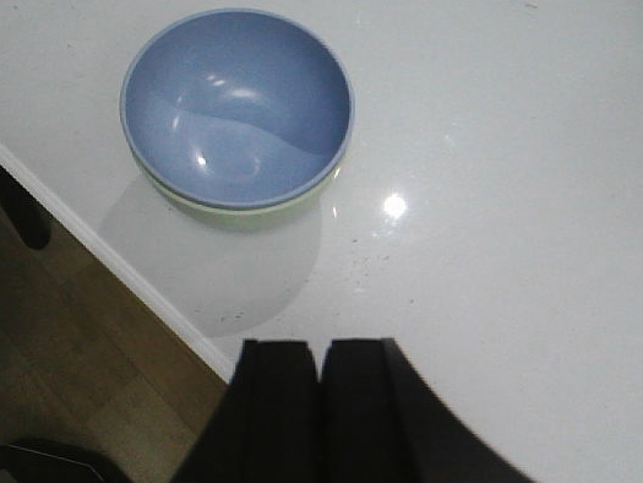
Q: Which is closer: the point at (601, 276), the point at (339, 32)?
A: The point at (601, 276) is closer.
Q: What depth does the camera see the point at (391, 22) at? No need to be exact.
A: About 49 cm.
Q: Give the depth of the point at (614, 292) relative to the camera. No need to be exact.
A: It's roughly 39 cm from the lens.
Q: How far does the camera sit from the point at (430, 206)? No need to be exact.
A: Depth: 41 cm.
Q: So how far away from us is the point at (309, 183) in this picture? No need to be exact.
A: Its depth is about 33 cm.
